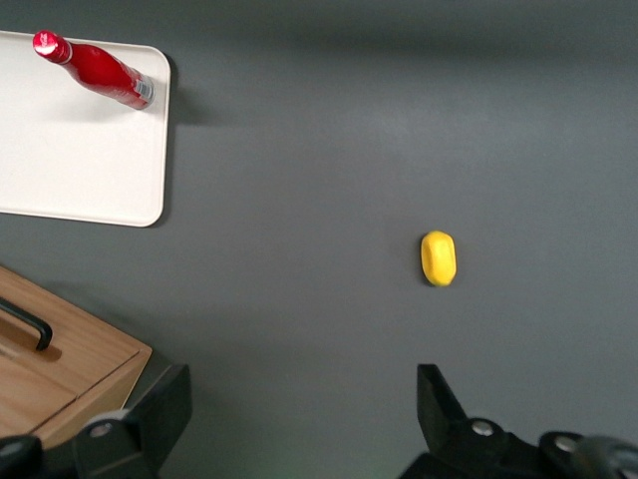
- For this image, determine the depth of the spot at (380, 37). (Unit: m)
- 0.567 m
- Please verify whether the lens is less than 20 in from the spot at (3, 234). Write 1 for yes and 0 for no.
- 0
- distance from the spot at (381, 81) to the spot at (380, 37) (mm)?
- 63 mm
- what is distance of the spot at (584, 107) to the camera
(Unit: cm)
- 57.8 cm
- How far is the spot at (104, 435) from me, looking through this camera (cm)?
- 9.5 cm
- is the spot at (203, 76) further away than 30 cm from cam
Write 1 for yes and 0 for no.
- 1
